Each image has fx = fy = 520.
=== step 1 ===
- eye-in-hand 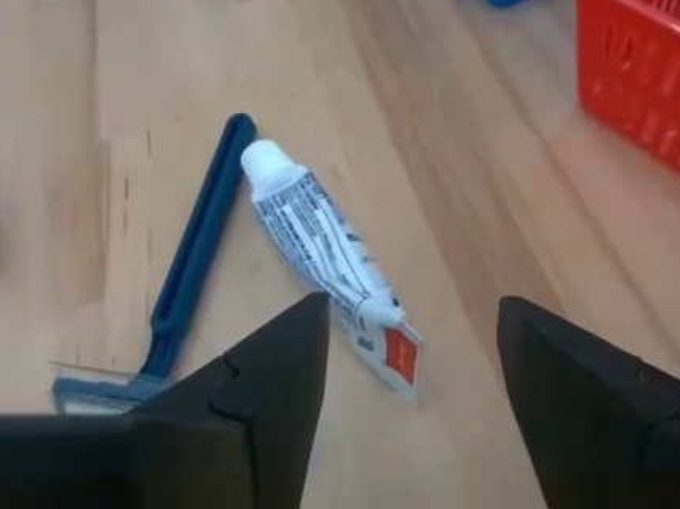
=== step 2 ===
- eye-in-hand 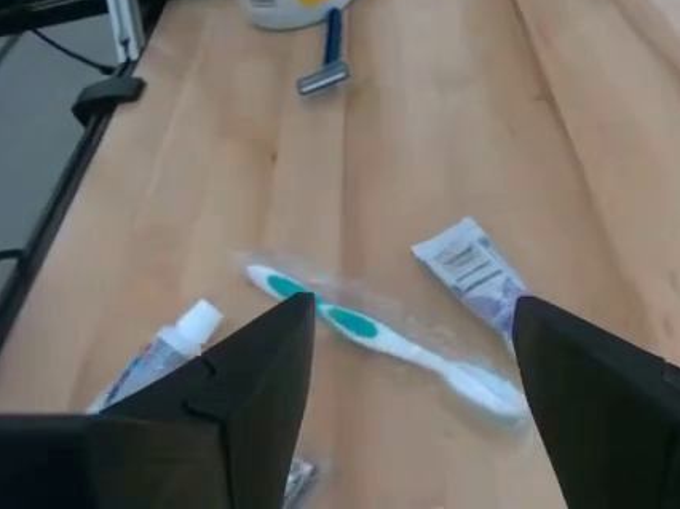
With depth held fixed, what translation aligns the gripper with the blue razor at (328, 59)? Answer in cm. left by 4.8cm, up by 3.5cm
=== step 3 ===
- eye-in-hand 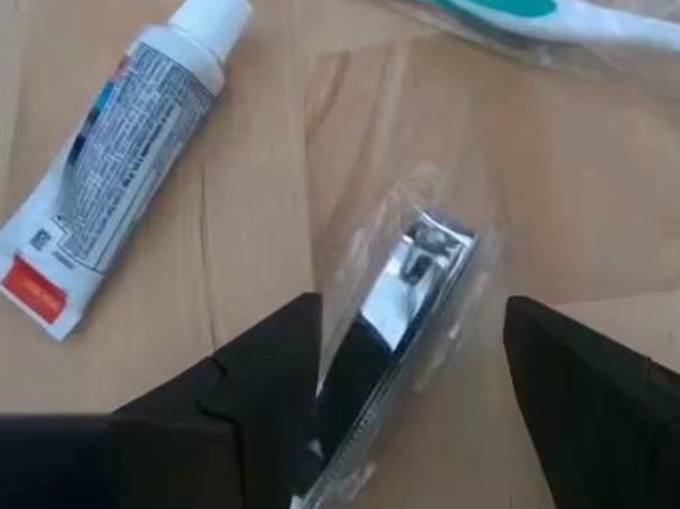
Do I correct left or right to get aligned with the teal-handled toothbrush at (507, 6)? right
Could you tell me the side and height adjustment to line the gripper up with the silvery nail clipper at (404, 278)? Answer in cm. left by 0.4cm, up by 0.4cm
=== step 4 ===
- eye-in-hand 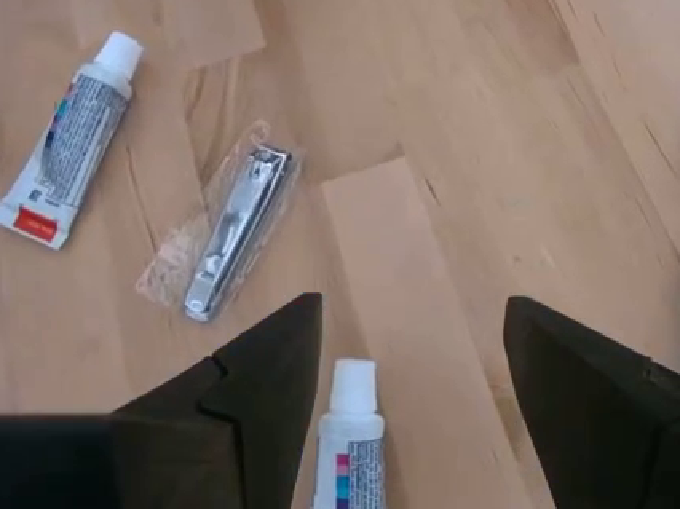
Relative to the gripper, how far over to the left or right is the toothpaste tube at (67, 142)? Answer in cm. left by 14.8cm
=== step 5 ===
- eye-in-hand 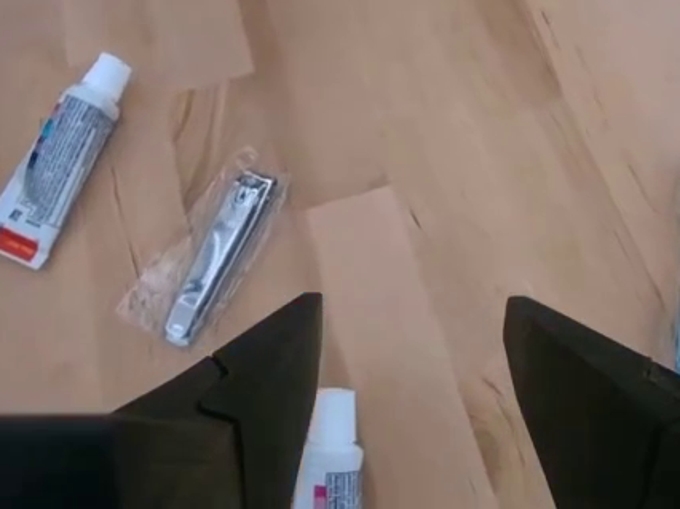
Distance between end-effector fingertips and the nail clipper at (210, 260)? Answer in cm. about 13.5cm
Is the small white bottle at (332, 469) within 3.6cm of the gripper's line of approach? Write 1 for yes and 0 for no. 0
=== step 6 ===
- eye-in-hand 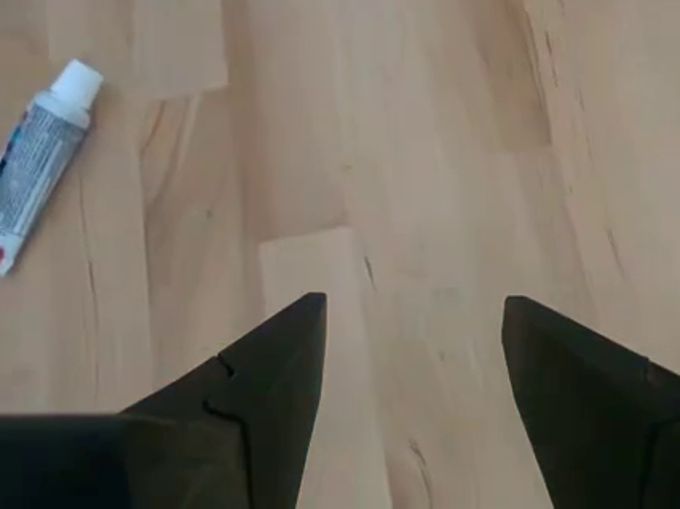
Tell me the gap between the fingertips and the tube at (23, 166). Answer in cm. about 21.2cm
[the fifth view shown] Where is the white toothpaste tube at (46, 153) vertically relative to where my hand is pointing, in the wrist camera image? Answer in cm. up by 0.6cm
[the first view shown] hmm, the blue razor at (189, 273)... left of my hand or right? left
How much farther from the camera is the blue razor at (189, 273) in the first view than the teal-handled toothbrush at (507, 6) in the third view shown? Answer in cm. 3.3cm
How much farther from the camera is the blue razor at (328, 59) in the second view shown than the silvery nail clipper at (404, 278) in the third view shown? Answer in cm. 27.7cm
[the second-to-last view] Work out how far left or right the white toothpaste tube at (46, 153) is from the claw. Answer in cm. left by 15.6cm
